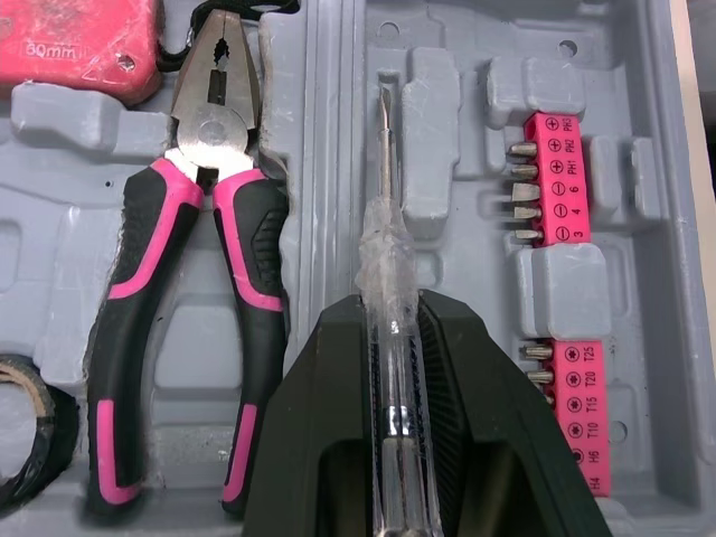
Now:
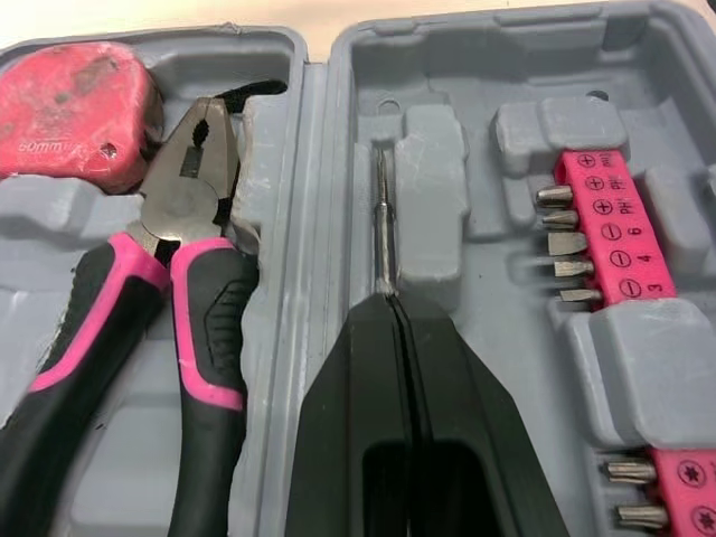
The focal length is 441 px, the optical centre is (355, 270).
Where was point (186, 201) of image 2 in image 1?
[216, 129]
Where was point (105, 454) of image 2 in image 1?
[177, 339]
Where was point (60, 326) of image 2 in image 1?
[120, 241]
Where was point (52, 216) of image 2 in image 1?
[83, 133]
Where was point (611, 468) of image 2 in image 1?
[528, 350]
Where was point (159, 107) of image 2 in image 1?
[161, 5]
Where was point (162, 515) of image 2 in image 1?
[229, 379]
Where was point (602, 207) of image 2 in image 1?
[556, 167]
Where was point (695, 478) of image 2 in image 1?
[573, 356]
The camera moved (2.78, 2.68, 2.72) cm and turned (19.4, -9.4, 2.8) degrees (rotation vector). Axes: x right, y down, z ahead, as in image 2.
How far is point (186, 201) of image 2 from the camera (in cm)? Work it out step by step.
Match in image 1: (216, 129)
Lens distortion: small
With the camera's turn undone = (216, 129) rotated by (-19.4, 9.4, -2.8) degrees = (295, 290)
Shift in x = 295 − 186 = 109 px
Pixels from centre = 295 − 355 = -60 px
Depth = (focal length × move right − pixels from centre × move ahead) ÷ shift = (441 × 2.78 − (-60) × 2.72) ÷ 109 = (1225.98 − (-163.2)) ÷ 109 = 1389.18 ÷ 109 = 12.7 cm
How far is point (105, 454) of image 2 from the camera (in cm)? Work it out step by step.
Match in image 1: (177, 339)
Lens distortion: small
With the camera's turn undone = (177, 339) rotated by (-19.4, 9.4, -2.8) degrees = (249, 507)
Shift in x = 249 − 105 = 144 px
Pixels from centre = 249 − 355 = -106 px
Depth = (focal length × move right − pixels from centre × move ahead) ÷ shift = (441 × 2.78 − (-106) × 2.72) ÷ 144 = (1225.98 − (-288.32)) ÷ 144 = 1514.3 ÷ 144 = 10.5 cm
